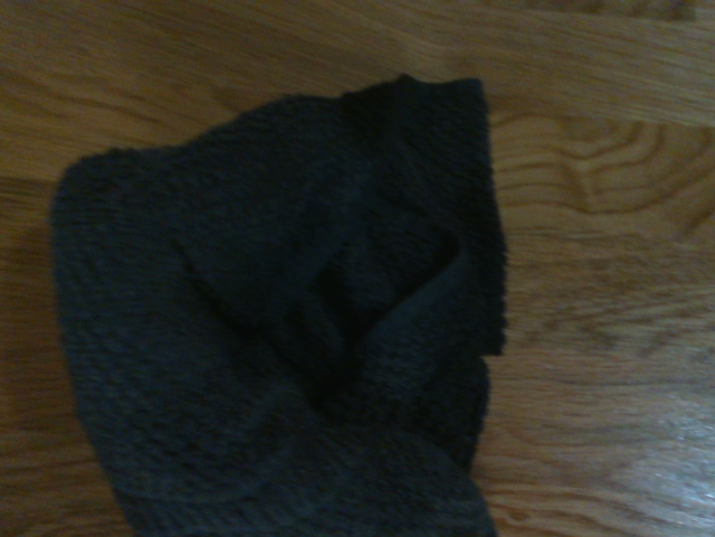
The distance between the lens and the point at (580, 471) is 256 millimeters.
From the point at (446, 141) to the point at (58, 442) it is 191 millimeters.
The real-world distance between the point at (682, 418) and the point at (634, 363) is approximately 26 millimeters.
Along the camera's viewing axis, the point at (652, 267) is 276 millimeters out.
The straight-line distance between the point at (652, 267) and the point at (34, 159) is 263 millimeters.
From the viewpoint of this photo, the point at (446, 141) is 270 millimeters away.
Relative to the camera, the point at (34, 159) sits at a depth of 294 millimeters.
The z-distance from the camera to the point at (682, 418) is 260 millimeters.
